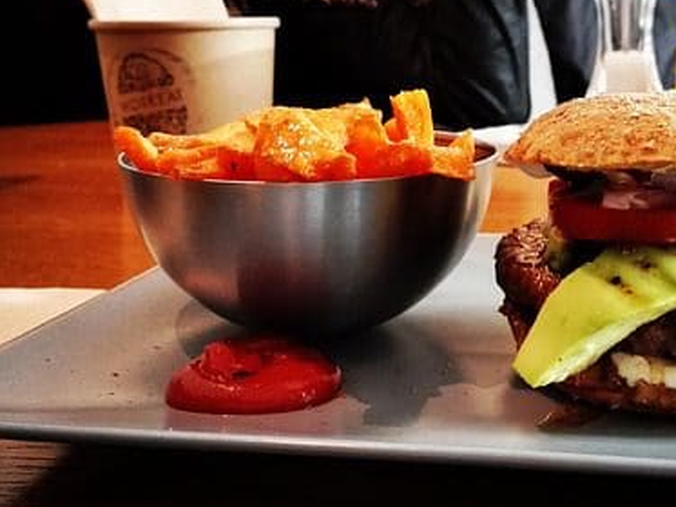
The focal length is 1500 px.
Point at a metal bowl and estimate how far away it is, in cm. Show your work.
Position in the image: (310, 243)
Edges: (147, 243), (470, 243)
Size in the image = 470 - 147 = 323 px
Physical size ≈ 9.5 cm
Depth = focal length * physical size / size in the image = 1500 * 9.5 / 323 = 44.1 cm
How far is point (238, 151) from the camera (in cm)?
44.4
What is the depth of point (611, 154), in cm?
41.0
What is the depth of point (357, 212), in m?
0.438
